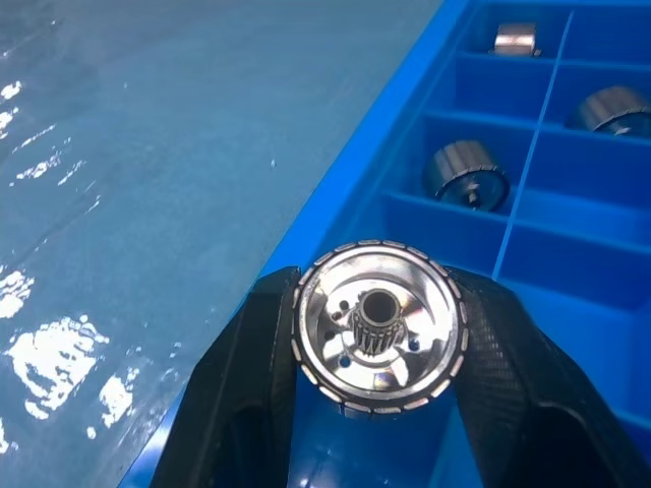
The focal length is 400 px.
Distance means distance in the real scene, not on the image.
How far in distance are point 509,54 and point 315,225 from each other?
0.181 metres

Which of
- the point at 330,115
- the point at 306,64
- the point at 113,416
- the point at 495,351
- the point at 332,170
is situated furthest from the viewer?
the point at 306,64

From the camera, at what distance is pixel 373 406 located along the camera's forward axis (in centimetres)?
7.8

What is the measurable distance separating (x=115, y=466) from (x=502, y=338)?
16.3 centimetres

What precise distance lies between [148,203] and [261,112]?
0.366 ft

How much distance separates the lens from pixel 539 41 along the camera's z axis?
0.770 ft

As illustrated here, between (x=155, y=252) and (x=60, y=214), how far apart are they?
0.094 metres

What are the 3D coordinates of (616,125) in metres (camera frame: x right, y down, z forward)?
(0.131, -0.055, 0.180)

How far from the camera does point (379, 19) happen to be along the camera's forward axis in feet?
1.236

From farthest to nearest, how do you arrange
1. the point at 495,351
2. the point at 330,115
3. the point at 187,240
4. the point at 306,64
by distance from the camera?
1. the point at 306,64
2. the point at 330,115
3. the point at 187,240
4. the point at 495,351

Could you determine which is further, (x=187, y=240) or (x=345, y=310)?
(x=187, y=240)

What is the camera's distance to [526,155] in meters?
0.181

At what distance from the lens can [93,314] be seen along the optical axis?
210 mm

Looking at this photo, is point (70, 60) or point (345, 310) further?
point (70, 60)

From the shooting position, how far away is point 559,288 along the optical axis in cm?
15.7

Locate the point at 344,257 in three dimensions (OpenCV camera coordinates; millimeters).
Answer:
(4, 3, 94)

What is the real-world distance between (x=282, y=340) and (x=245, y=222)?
16.7cm

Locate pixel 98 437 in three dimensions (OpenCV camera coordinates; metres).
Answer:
(-0.097, 0.081, 0.169)

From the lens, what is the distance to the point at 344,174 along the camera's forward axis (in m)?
0.145

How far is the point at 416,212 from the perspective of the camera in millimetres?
161

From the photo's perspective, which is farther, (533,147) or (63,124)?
(63,124)

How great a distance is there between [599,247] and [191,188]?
22.5cm

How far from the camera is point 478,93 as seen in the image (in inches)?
8.73
